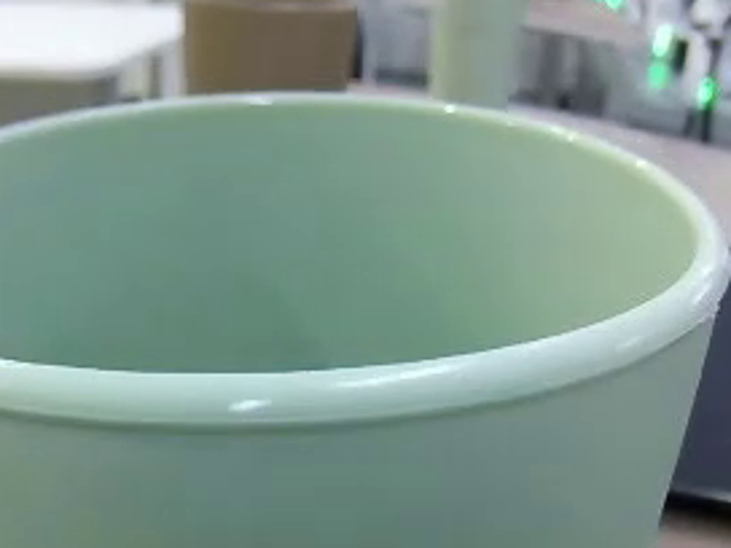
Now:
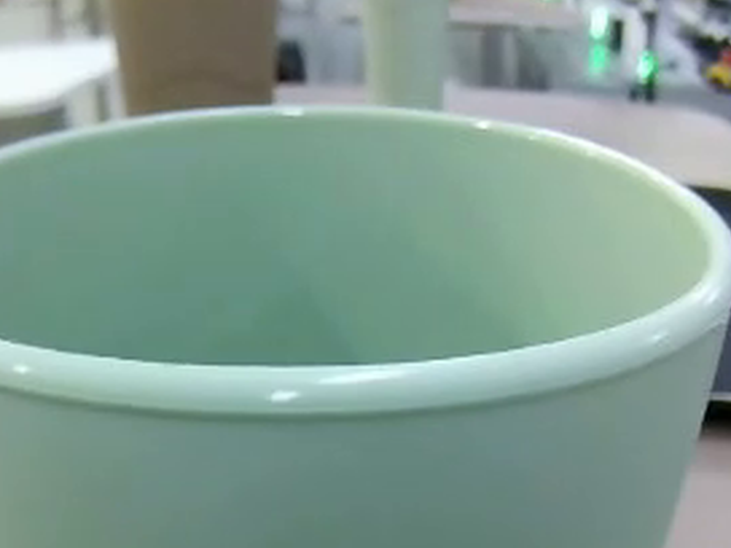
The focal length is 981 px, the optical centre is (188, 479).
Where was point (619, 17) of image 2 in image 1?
[684, 38]
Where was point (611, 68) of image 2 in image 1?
[670, 88]
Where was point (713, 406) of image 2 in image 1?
out of view
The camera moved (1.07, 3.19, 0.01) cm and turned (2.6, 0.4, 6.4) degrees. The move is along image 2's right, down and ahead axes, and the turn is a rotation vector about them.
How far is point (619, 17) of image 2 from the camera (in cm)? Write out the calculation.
Match in image 1: (684, 38)
Lens distortion: too large to triangulate
Depth ≈ 206.1 cm
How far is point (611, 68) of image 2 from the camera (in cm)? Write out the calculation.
Match in image 1: (670, 88)
Lens distortion: too large to triangulate
Depth ≈ 206.5 cm
